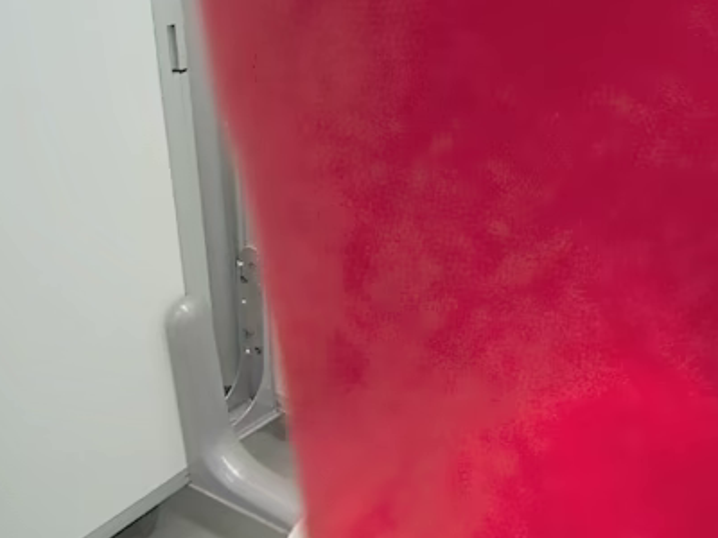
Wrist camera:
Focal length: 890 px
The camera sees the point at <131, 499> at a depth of 76.7 cm.
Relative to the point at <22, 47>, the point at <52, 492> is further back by 11.7 cm.
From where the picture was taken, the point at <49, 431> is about 68.2 cm away.
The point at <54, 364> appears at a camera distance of 67.1 cm.
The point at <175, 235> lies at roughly 72.6 cm from the camera.
